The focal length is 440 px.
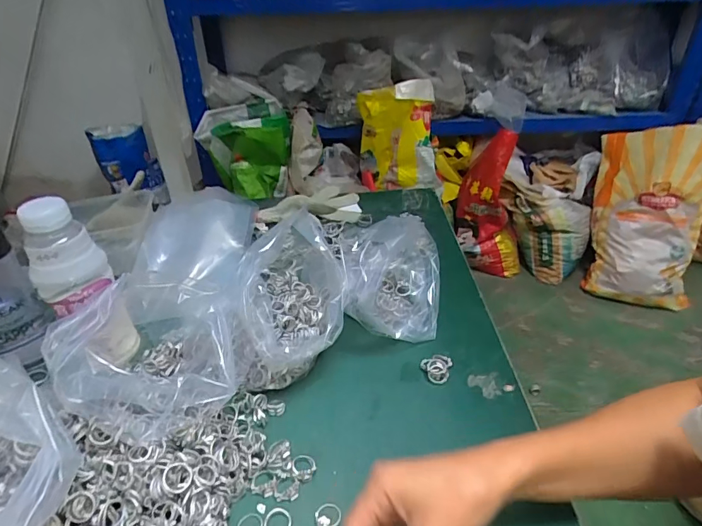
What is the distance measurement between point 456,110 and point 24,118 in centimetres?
200.1

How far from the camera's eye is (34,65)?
185.9cm

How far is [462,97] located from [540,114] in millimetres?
319

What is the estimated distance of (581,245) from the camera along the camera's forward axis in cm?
177.8

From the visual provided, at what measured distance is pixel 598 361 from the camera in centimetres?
138.0

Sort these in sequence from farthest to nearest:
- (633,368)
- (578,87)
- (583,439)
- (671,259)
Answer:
(578,87)
(671,259)
(633,368)
(583,439)

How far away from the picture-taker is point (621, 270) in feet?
5.270

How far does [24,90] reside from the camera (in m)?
1.991

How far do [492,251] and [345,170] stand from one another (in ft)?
2.291

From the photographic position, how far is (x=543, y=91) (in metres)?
1.783

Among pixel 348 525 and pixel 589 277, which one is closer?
pixel 348 525

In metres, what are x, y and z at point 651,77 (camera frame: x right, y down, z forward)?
(1.143, -0.704, 1.681)

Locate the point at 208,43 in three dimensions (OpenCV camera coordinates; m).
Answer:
(-0.645, -0.992, 1.996)

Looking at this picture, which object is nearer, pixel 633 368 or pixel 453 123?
pixel 633 368

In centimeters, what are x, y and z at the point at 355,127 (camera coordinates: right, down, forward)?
(1.7, -55.2, 179.4)

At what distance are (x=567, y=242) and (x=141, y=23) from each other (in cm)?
166.2

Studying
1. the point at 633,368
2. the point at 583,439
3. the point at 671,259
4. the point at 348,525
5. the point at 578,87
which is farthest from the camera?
the point at 578,87

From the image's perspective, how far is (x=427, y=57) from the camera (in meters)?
1.542

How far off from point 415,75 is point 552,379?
1074mm

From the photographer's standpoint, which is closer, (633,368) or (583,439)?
(583,439)

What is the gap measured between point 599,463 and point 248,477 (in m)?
0.276

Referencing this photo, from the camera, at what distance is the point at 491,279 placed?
1851 millimetres

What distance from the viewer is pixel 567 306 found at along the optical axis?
5.582 ft
